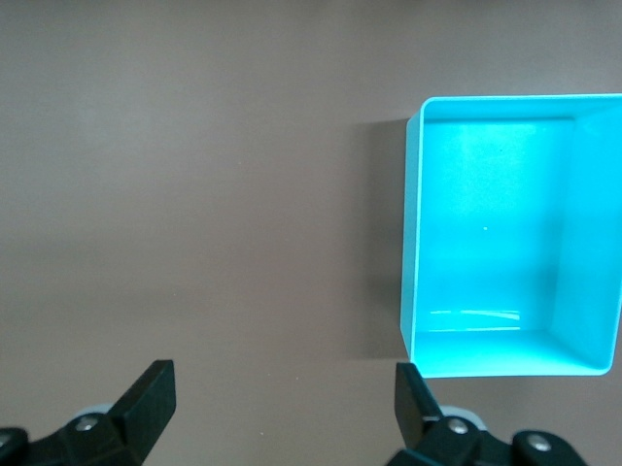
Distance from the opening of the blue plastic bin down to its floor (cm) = 9.7
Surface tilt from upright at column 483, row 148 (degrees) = 89
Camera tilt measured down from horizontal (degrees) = 79
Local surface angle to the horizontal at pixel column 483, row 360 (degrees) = 88
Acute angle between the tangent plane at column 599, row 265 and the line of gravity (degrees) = 3
